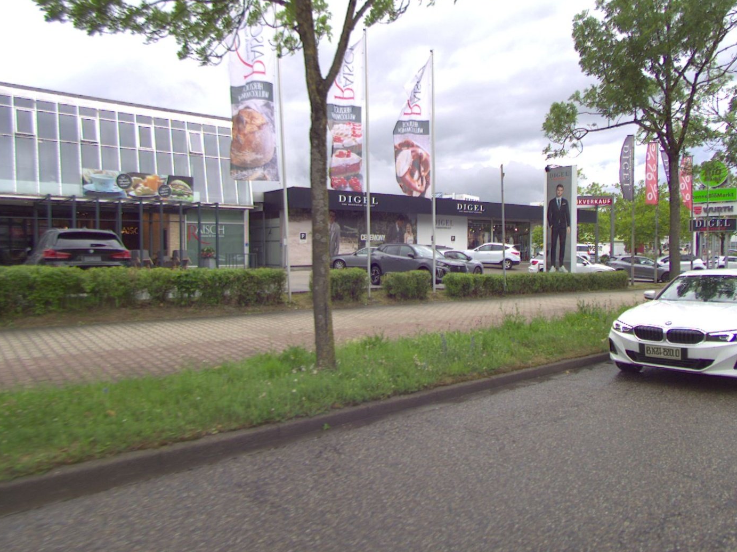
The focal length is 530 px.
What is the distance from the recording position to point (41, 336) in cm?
818

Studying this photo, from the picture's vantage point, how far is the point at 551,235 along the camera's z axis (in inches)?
909

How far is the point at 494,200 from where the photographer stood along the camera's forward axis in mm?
37957

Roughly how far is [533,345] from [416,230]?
27.9 meters

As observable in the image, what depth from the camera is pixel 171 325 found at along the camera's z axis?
9.42 meters

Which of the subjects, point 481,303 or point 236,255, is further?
point 236,255

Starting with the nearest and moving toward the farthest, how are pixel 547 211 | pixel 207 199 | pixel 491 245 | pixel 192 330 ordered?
1. pixel 192 330
2. pixel 547 211
3. pixel 207 199
4. pixel 491 245

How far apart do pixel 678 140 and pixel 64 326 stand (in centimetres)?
1344

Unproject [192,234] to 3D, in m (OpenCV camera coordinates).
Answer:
(-9.38, -2.15, 28.32)

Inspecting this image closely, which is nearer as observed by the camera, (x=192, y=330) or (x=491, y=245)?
(x=192, y=330)

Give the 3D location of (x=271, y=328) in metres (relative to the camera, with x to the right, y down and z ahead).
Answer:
(-1.75, 0.91, 9.66)

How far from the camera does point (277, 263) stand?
30.8 meters

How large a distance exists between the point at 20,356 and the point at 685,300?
29.3 feet

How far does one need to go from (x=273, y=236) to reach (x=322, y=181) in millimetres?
25526

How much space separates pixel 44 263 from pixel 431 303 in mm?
8963

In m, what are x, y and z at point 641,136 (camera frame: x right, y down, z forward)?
(7.74, -3.83, 14.74)

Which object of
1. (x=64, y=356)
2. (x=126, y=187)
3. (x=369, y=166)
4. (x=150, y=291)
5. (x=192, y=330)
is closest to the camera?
(x=64, y=356)

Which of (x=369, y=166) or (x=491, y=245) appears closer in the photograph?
(x=369, y=166)

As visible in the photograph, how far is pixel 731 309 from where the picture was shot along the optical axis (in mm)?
6588

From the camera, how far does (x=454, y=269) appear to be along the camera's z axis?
17.6 meters

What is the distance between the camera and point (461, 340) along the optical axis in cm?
755

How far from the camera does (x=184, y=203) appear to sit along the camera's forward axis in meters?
25.4

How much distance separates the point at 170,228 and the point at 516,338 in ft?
76.5
